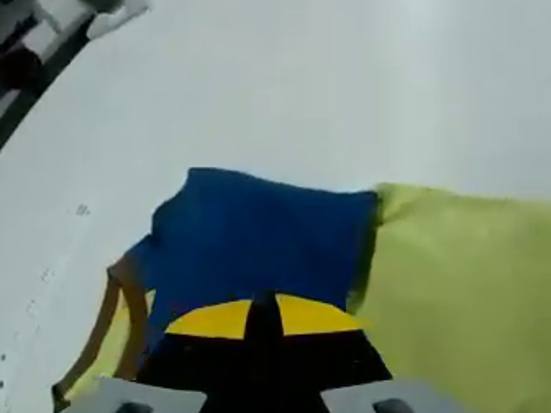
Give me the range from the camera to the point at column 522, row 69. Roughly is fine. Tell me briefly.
Somewhere near 20 centimetres.
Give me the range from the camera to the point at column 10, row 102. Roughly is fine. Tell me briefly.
Somewhere near 139 centimetres.
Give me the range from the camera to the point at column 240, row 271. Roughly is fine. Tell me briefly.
Somewhere near 20 centimetres.
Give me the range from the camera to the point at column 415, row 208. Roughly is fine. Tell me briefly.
Somewhere near 19 centimetres.
